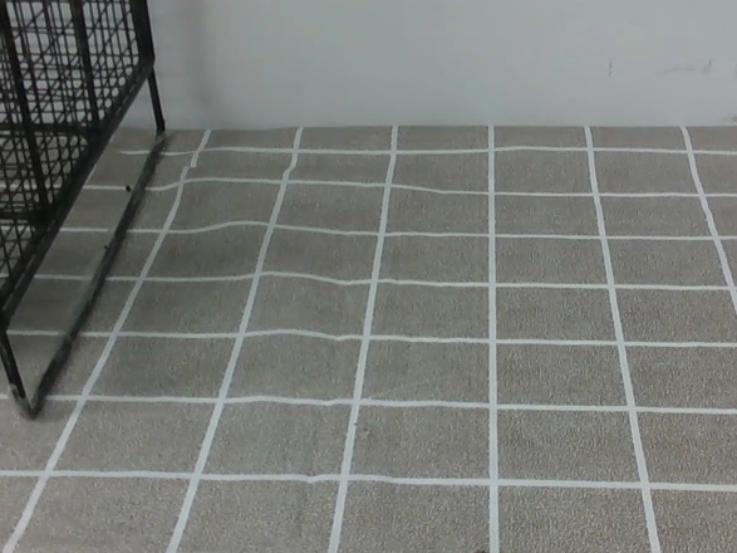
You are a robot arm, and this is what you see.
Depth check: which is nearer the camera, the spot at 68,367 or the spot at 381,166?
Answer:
spot at 68,367
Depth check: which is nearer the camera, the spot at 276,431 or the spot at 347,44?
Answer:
spot at 276,431
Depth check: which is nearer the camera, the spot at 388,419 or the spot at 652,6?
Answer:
spot at 388,419
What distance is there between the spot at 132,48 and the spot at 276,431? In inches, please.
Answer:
9.7
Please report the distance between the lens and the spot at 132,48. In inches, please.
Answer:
21.9
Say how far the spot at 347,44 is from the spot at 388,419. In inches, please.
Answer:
9.8
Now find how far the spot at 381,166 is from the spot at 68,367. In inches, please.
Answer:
7.7
